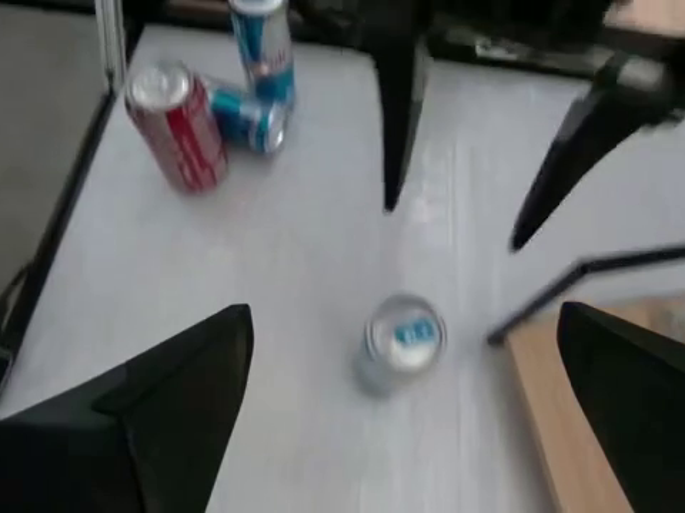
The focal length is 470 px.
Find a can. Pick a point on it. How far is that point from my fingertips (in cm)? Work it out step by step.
Where the fingertips would meet: pixel (407, 336), depth ≈ 10.9 cm
Can: pixel (167, 104), depth ≈ 36.0 cm
Ahead = object depth − fingertip depth = 36.0 − 10.9 = 25.1 cm
Right of the fingertips ≈ -16.2 cm
Down from the fingertips ≈ -13.8 cm
Distance = √(ahead² + right² + down²) = √(25.1² + (-16.2)² + (-13.8)²) = 32.9 cm
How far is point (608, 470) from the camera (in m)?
0.351
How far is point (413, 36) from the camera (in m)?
0.172
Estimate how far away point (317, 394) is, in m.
0.402
